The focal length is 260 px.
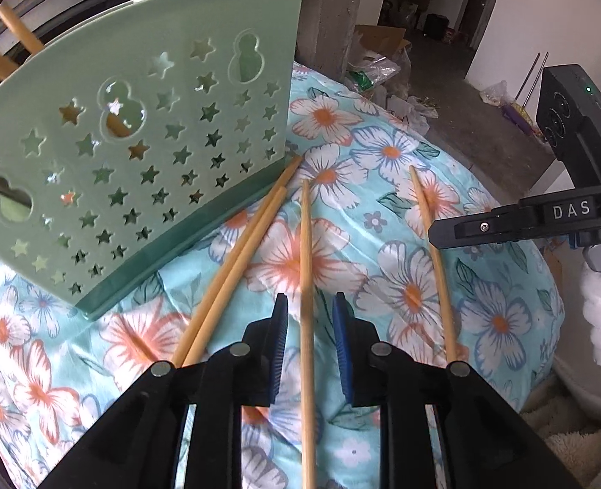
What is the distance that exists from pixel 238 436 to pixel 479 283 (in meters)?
0.179

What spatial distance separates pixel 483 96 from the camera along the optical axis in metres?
1.569

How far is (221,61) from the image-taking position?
0.085m

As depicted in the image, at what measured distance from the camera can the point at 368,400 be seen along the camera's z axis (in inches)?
2.59

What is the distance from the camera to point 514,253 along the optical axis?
0.170 meters

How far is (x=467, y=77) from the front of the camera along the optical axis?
5.656ft

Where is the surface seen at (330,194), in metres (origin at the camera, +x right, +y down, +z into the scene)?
(0.021, -0.035, 0.181)

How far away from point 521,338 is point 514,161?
1628 millimetres

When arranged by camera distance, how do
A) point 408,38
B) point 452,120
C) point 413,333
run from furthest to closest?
point 408,38, point 452,120, point 413,333

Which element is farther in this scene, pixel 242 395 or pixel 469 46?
pixel 469 46

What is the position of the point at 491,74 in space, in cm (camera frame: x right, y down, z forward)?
(169.4, -152.0, 147.1)

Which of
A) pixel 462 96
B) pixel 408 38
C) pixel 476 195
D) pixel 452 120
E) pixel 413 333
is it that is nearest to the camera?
pixel 413 333

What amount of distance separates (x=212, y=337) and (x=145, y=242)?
0.215ft

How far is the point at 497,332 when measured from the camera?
0.133 metres

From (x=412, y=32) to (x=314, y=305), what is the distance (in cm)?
437.0

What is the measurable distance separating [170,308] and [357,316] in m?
0.105

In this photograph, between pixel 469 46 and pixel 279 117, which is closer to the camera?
pixel 279 117

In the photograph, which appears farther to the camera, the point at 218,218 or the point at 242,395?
the point at 218,218

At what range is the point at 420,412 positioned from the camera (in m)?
0.050

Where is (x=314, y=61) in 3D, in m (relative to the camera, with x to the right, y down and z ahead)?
(0.028, -0.442, 0.516)

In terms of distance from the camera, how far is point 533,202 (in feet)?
0.284

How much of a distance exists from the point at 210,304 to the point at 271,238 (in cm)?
5.5

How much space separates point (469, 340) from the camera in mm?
133
